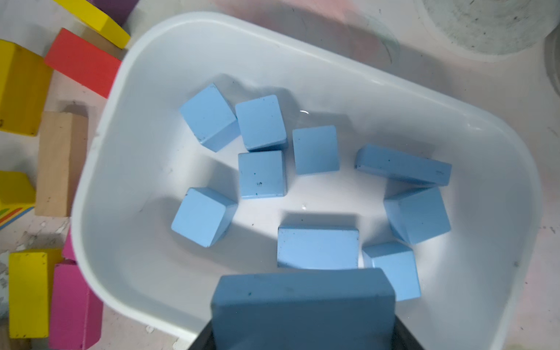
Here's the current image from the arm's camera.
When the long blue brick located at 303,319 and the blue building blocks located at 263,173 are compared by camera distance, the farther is the blue building blocks.
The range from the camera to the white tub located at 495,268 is 13.6 cm.
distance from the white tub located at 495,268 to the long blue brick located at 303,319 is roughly 13.6 cm
